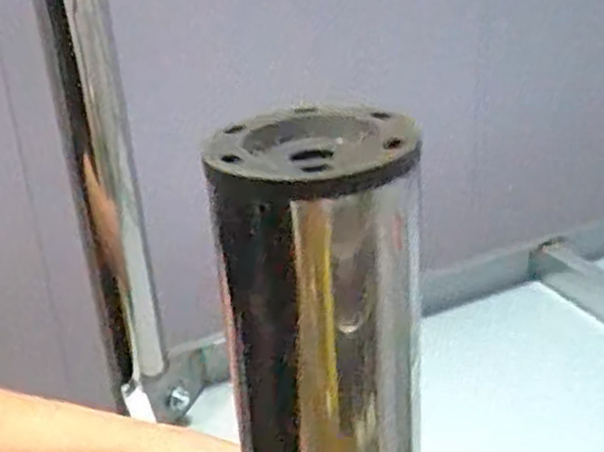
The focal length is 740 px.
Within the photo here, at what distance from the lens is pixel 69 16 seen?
0.39 metres

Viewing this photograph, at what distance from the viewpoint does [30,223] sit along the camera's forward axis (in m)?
0.46

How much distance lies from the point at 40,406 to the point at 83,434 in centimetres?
2.7

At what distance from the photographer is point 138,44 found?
41.7 cm

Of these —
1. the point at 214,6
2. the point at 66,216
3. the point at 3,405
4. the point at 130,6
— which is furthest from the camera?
the point at 66,216

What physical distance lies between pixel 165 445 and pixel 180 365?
18.2 centimetres

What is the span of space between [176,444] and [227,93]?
0.20m

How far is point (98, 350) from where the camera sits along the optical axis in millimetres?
475

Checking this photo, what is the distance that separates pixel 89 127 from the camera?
423 millimetres

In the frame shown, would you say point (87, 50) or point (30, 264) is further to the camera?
point (30, 264)

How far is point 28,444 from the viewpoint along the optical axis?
31.1 centimetres

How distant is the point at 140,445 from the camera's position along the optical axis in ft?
1.03

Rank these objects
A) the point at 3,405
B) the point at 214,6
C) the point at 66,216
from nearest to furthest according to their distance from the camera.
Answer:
the point at 3,405 < the point at 214,6 < the point at 66,216

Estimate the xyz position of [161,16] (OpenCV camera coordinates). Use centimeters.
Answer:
(-7.4, -11.1, 39.0)

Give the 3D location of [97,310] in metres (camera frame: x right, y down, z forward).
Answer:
(-0.127, 0.052, 0.470)

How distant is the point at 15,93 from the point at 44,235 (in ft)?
0.29

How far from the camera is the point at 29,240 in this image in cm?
46.0

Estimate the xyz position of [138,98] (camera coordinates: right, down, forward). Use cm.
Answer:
(-10.1, -7.9, 46.1)

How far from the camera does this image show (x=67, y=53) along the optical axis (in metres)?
0.40

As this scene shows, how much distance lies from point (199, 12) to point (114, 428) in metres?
0.20

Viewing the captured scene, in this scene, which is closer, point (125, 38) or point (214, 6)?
point (214, 6)

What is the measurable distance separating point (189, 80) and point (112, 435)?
197 mm
